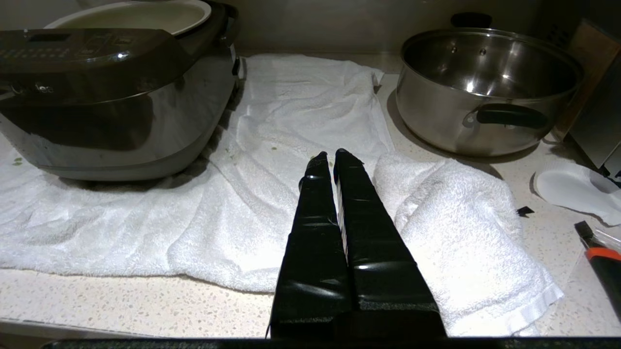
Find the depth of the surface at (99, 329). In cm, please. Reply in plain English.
Depth: 30.7 centimeters.
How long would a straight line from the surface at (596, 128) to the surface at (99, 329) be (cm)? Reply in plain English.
Just about 66.5 centimeters.
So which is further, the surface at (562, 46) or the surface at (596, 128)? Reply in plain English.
The surface at (562, 46) is further.
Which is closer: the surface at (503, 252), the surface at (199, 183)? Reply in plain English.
I'd say the surface at (503, 252).
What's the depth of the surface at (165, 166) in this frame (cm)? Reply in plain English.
Roughly 39.1 centimeters.
